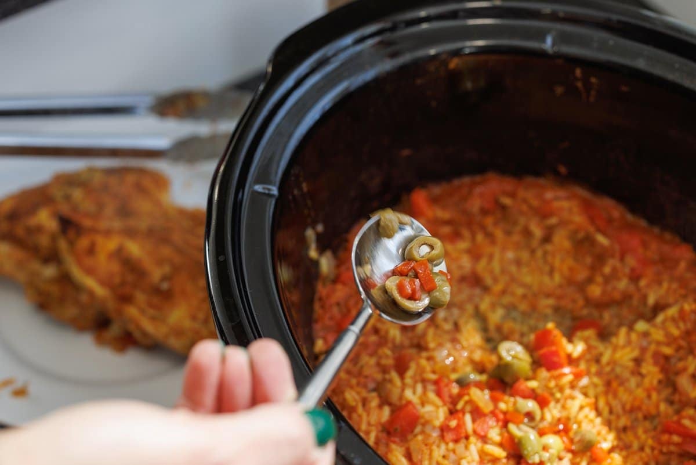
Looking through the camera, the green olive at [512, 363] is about 460 mm away.
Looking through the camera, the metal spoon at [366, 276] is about 415 mm away.
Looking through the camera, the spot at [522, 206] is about 542 mm away.
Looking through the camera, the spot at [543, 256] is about 522 mm away.
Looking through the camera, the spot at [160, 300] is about 612 mm away.
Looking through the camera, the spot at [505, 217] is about 540 mm away.
